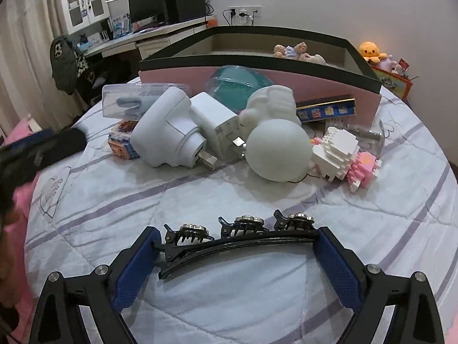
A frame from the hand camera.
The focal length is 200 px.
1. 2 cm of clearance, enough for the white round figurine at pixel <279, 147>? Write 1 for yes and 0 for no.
0
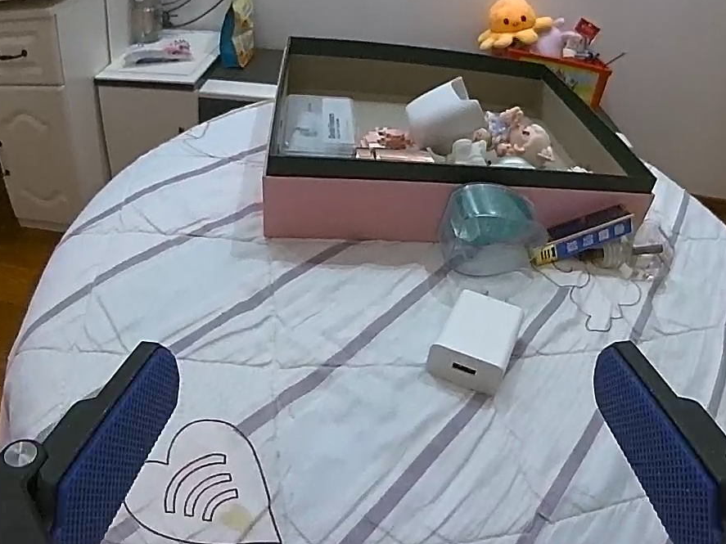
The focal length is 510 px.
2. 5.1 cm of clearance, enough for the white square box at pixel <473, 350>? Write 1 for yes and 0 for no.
1
